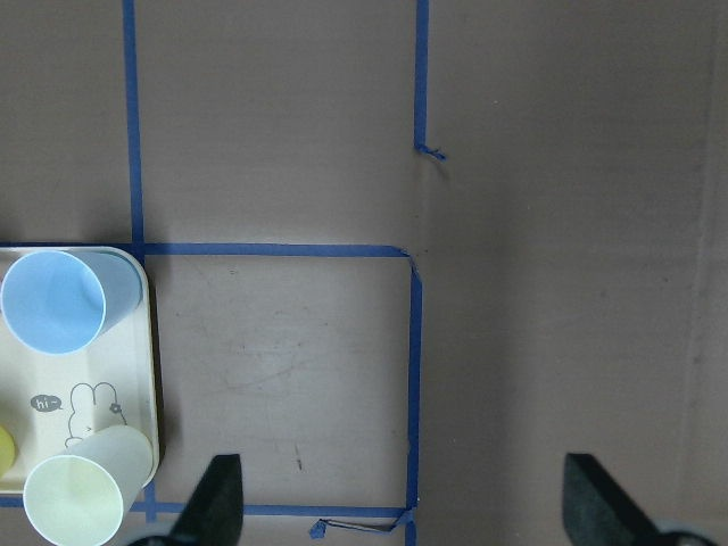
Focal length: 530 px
the spot at (406,497) camera depth (centimeters) = 47.8
the spot at (148,486) camera depth (centimeters) = 48.3
the spot at (174,84) camera depth (centimeters) = 43.6
the spot at (493,299) camera depth (centimeters) = 45.3
the spot at (47,58) camera depth (centimeters) = 43.6
the spot at (295,393) camera depth (centimeters) = 46.7
